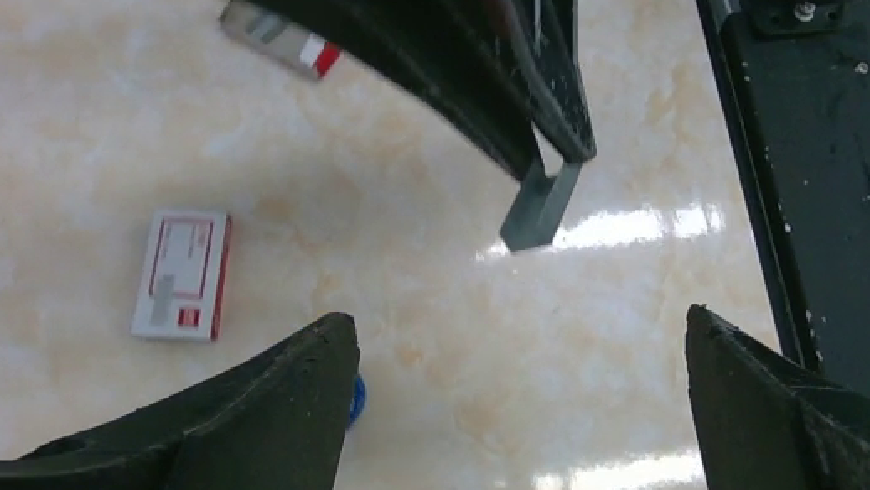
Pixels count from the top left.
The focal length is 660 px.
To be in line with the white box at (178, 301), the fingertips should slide 17 cm to the left.
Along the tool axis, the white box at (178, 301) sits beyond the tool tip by 11 cm.
